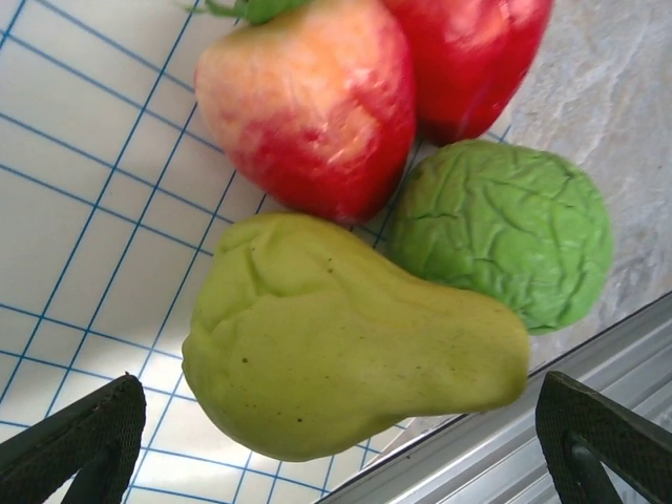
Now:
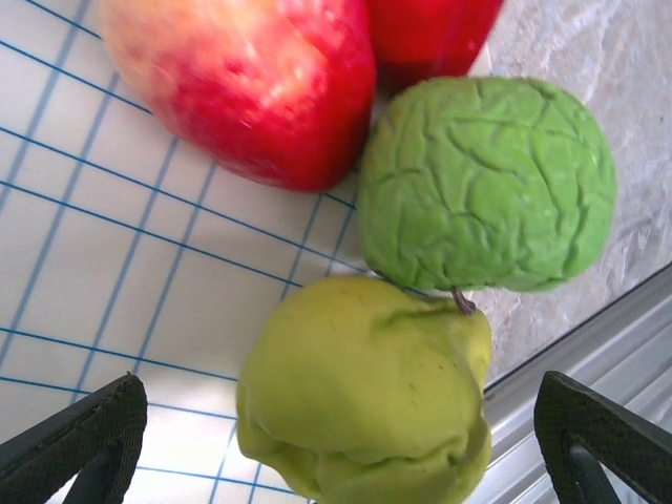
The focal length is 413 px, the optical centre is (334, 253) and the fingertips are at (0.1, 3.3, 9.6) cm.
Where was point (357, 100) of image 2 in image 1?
[398, 153]
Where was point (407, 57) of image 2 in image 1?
[439, 116]
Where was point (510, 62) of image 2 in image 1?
[527, 112]
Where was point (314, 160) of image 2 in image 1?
[357, 201]
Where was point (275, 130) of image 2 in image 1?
[333, 182]
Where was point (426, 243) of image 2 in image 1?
[449, 277]
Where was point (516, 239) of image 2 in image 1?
[524, 288]
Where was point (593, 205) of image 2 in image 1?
[591, 271]
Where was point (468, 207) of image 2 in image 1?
[491, 255]
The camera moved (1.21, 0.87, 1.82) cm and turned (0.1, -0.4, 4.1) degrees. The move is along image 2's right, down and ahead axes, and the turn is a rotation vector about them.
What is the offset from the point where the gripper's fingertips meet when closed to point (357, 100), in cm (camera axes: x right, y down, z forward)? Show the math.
Match in image 1: (398, 153)
Lens distortion: small
Corrected for the turn = (398, 153) rotated by (-0.1, 0.4, -4.1) degrees = (394, 149)
Shift in y = 149 − 100 = 49 px
Pixels from centre = 149 − 253 = -104 px
Depth = (focal length × move down − pixels from centre × move ahead) / shift = (413 × 0.87 − (-104) × 1.82) / 49 = (359.31 − (-189.28)) / 49 = 548.59 / 49 = 11.2 cm
Right of the camera = (x − centre x) × depth / focal length = (357 − 334) × 11.2 / 413 = 0.6 cm
Down from the camera = (y − centre y) × depth / focal length = (100 − 253) × 11.2 / 413 = -4.1 cm
From the fingertips = (right, down, depth) − fingertips = (0.6, -4.1, 11.2) − (0.1, 3.3, 9.6) = (0.5, -7.4, 1.6) cm
Is that point where the fingertips would close? no
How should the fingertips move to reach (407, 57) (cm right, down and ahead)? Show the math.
Match in image 1: (439, 116)
Lens distortion: small
Corrected for the turn = (439, 116) rotated by (-0.1, 0.4, -4.1) degrees = (432, 109)
Shift in y = 109 − 57 = 52 px
Pixels from centre = 109 − 253 = -144 px
Depth = (focal length × move down − pixels from centre × move ahead) / shift = (413 × 0.87 − (-144) × 1.82) / 52 = (359.31 − (-262.08)) / 52 = 621.39 / 52 = 11.9 cm
Right of the camera = (x − centre x) × depth / focal length = (407 − 334) × 11.9 / 413 = 2.1 cm
Down from the camera = (y − centre y) × depth / focal length = (57 − 253) × 11.9 / 413 = -5.6 cm
From the fingertips = (right, down, depth) − fingertips = (2.1, -5.6, 11.9) − (0.1, 3.3, 9.6) = (2.0, -8.9, 2.3) cm
Is that point where the fingertips would close? no
